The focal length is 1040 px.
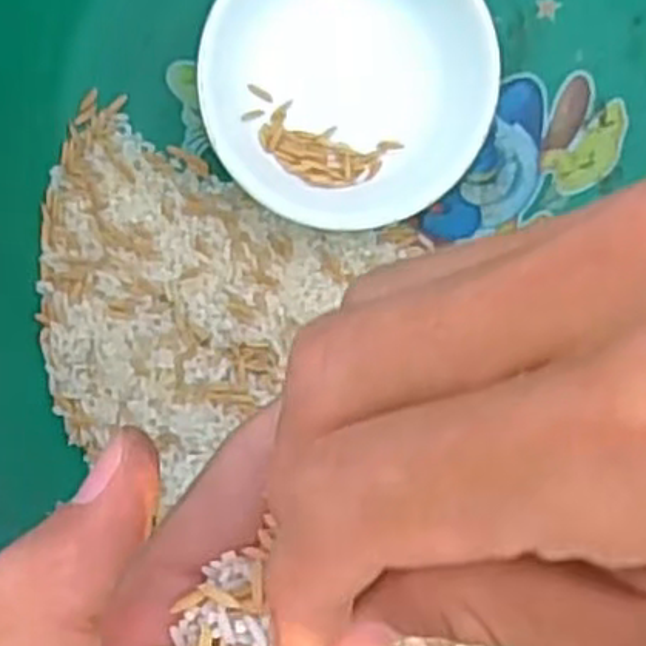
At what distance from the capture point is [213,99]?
0.973ft

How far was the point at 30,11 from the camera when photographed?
29.2 cm

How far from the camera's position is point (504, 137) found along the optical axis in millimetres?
336

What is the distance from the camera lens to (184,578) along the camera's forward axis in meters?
0.185

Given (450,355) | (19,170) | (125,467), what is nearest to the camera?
(450,355)

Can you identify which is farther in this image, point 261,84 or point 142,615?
point 261,84

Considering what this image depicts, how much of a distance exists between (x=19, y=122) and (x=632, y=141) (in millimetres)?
194

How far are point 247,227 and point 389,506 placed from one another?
21.1cm

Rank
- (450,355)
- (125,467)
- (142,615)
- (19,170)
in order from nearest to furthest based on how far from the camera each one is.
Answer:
(450,355)
(125,467)
(142,615)
(19,170)

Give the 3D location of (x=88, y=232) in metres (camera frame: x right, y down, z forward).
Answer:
(-0.073, -0.028, 0.320)

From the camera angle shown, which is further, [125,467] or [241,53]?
[241,53]

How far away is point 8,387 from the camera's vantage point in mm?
289

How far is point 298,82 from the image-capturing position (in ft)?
1.056

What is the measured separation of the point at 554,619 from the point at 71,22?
0.236 metres

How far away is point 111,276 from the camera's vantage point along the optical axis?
0.320 m

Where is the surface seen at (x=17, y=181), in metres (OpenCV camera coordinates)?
(-0.091, -0.042, 0.303)

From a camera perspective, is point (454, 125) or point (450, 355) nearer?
point (450, 355)

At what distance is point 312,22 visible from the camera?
310 millimetres

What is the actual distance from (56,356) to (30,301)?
19mm

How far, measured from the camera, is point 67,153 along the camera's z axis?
0.321m

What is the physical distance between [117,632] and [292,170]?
17.7cm

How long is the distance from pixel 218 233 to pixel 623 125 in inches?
5.31

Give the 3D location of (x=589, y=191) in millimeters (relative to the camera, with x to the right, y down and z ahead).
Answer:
(86, -42, 341)
